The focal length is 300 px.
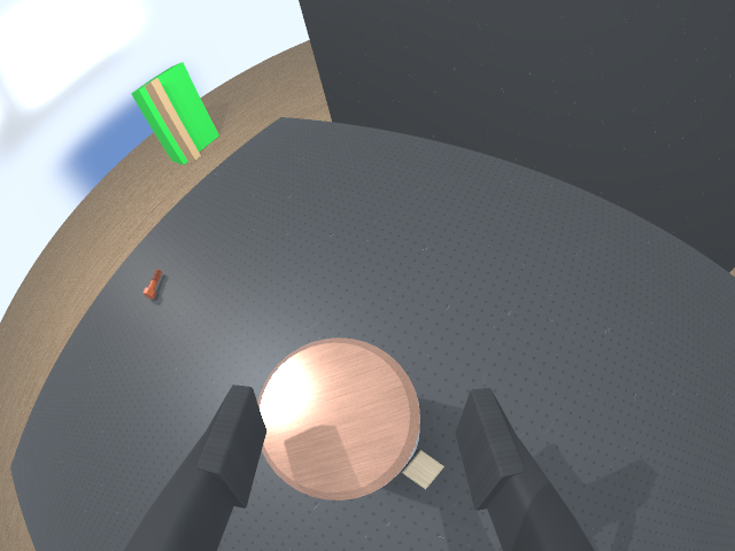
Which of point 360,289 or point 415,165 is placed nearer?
point 360,289

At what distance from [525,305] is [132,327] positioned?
45.0 centimetres

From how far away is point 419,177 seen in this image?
0.351m

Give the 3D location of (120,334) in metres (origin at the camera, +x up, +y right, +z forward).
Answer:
(-0.079, -0.330, 0.295)

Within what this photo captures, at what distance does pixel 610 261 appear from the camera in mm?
242

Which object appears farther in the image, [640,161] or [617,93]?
[640,161]

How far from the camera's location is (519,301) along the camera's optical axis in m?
0.240

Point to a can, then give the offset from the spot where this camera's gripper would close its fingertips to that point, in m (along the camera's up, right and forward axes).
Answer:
(339, 419), offset (-0.010, -0.009, 0.017)

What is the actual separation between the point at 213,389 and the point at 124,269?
0.983 ft

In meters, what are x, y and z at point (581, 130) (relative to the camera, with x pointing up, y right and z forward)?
(0.236, 0.347, 0.354)

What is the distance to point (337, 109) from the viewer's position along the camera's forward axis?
0.637 m

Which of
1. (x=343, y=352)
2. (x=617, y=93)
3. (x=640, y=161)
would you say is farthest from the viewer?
(x=640, y=161)

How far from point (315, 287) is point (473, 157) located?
26.7cm

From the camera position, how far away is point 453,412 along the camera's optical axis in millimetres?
201

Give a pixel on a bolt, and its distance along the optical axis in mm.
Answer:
(152, 290), 310 mm

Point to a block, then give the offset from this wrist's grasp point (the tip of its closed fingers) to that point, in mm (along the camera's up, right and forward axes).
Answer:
[423,470], offset (-79, 39, 70)

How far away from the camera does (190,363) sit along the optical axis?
0.258m

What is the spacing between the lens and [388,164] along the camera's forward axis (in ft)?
1.230

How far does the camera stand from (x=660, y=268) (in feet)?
0.728

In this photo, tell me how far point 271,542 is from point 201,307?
0.248m
